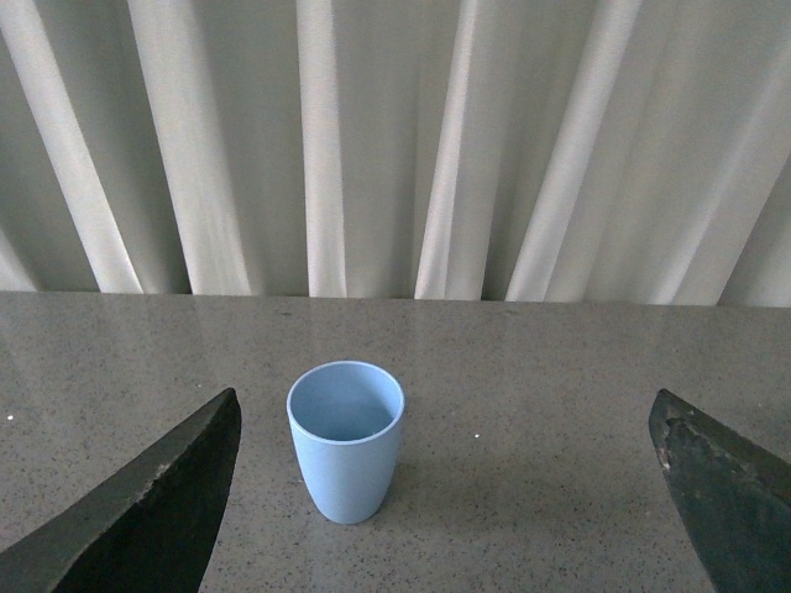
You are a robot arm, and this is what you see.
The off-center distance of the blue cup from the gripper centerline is 4.8 centimetres left.
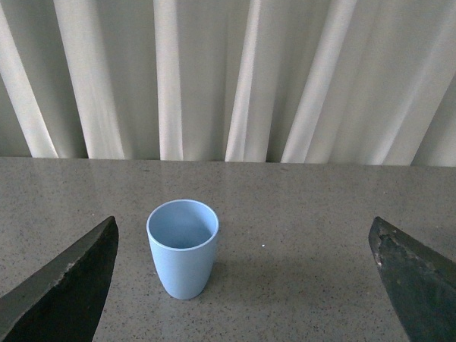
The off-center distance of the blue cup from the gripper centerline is 4.5 centimetres left.
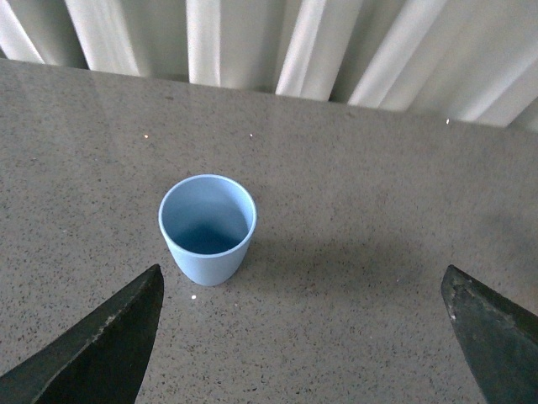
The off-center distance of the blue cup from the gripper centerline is 7.0 centimetres left.
